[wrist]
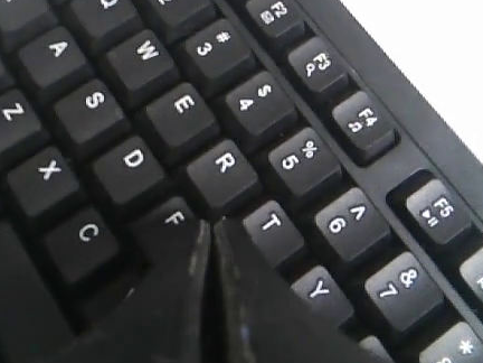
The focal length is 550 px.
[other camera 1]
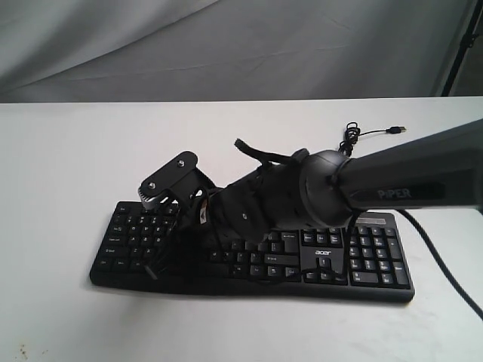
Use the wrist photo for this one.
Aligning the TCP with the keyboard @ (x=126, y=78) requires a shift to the left.
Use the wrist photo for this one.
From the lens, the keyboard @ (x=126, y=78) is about 14.5 cm away.
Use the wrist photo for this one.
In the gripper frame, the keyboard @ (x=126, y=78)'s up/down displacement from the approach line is 3.7 cm up.
